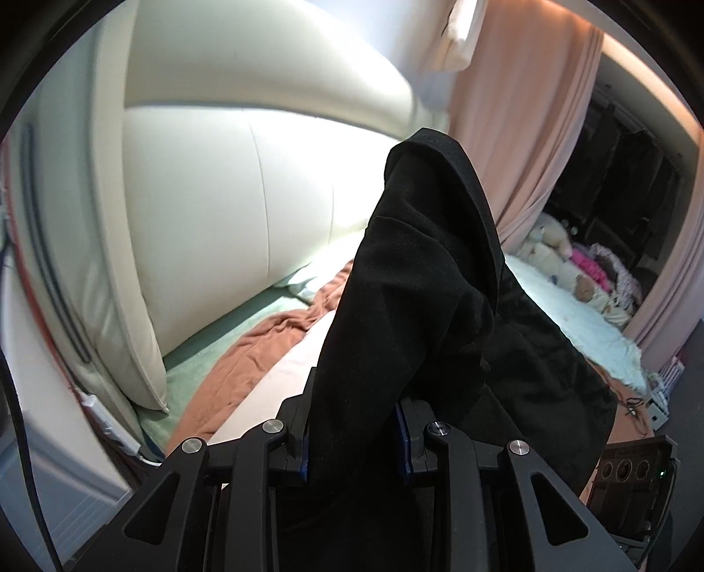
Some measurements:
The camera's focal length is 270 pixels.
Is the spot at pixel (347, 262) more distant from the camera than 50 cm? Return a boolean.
true

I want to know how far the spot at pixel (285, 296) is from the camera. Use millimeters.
approximately 623 mm

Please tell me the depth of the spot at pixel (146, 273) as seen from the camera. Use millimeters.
approximately 290 mm

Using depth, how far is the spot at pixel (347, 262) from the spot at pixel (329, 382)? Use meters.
approximately 0.584 m

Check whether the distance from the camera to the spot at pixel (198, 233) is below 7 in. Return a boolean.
false

